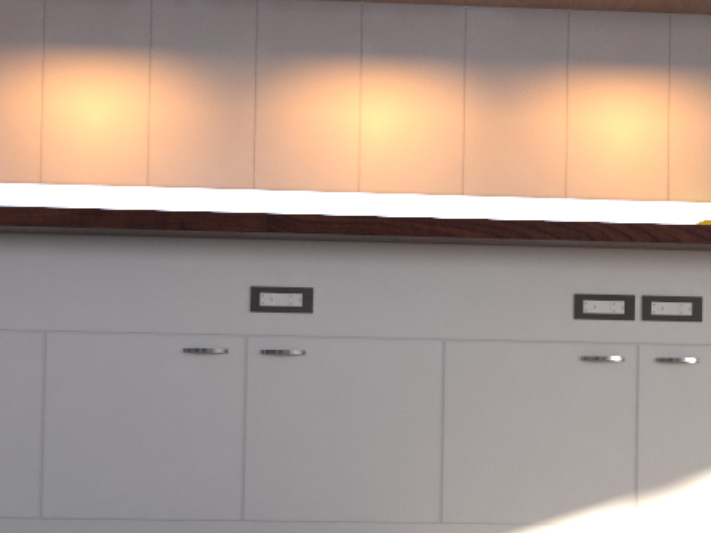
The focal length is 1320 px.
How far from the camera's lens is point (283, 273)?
11.4ft

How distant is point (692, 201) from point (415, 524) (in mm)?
3322

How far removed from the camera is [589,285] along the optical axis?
3.49 meters

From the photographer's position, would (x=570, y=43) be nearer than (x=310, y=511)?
No

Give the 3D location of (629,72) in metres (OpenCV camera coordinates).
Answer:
(1.30, -0.91, 6.31)

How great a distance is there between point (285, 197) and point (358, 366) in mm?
3068

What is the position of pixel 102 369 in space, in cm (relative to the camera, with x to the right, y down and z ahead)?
(-66, 27, 344)

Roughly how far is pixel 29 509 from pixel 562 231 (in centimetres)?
155

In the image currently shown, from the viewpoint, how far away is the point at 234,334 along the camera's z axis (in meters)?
3.46

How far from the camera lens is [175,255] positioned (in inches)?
137

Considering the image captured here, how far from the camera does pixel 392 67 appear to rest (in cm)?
629

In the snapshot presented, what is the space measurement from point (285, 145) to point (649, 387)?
10.2ft

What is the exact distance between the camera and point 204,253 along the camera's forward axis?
348 centimetres

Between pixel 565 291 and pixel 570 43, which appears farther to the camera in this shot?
pixel 570 43

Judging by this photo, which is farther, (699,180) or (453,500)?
(699,180)

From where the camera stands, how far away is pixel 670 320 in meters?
3.48

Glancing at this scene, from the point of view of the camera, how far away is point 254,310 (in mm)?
3465

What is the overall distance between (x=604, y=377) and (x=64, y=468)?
4.68 feet

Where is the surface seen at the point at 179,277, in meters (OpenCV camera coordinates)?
(-0.46, 0.03, 3.48)

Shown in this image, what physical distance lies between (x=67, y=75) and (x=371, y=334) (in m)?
3.28

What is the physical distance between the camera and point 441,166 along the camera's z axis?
6.24 meters
